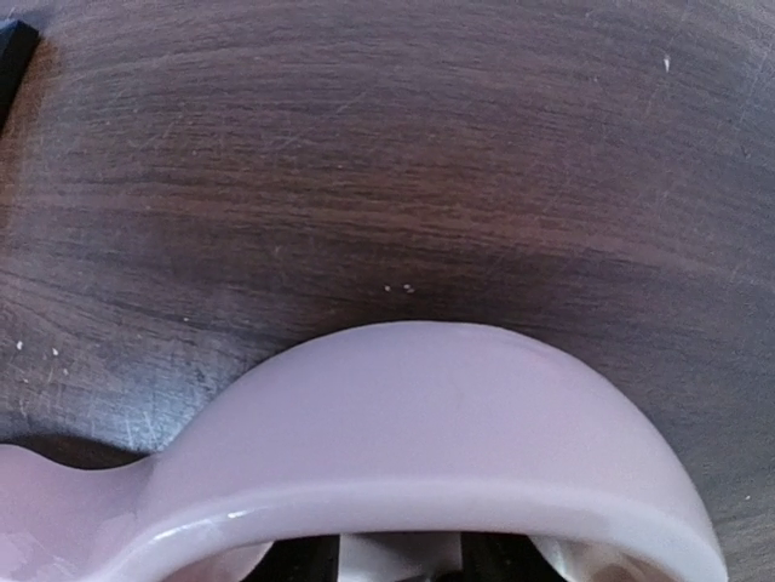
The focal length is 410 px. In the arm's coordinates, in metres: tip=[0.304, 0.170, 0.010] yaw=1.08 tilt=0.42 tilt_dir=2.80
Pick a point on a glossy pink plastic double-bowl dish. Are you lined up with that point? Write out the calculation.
Glossy pink plastic double-bowl dish: at (391, 427)
Spot straight below the gripper: (401, 500)
Offset right in the picture ≈ 0.002 m
Offset up in the picture ≈ 0.035 m
Picture right, in the arm's axes = (cos(yaw), sin(yaw)) = (cos(1.08), sin(1.08)) = (0.471, 0.882)
Picture up, in the arm's axes = (-sin(yaw), cos(yaw)) = (-0.882, 0.471)
Move = offset right × picture right + offset up × picture up = 0.002 × (0.471, 0.882) + 0.035 × (-0.882, 0.471) = (-0.030, 0.018) m
Goal = tip + move = (0.304, 0.170) + (-0.030, 0.018) = (0.274, 0.188) m
Length of the move = √((-0.030)² + 0.018²) = 0.035 m
Lined up (within 0.02 m)? 0.035 ≥ 0.02, so no
